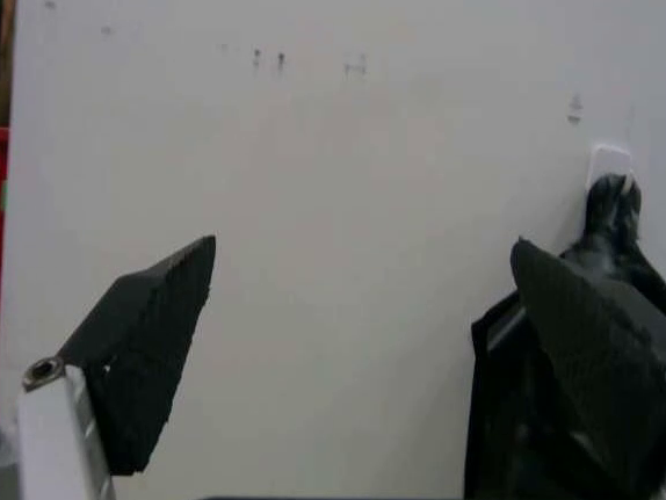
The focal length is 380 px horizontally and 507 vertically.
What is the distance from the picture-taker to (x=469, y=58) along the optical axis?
0.467 m

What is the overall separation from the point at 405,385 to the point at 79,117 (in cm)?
48.0

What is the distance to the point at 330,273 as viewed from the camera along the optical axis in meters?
0.471

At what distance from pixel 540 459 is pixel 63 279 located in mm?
606

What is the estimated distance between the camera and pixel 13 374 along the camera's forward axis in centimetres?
47.2

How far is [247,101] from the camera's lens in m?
0.466

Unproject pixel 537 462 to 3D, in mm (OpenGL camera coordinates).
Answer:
(241, -187, -438)

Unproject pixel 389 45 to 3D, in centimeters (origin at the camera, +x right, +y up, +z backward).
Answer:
(7.1, 19.0, -46.6)

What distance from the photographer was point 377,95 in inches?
18.41

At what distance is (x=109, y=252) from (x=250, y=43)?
0.264 meters

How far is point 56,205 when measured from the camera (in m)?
0.466

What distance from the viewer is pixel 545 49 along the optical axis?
468mm

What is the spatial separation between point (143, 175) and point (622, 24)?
0.616 meters

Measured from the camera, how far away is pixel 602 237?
1.440 ft

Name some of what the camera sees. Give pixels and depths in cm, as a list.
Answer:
- bag [498,411]: 43.6 cm
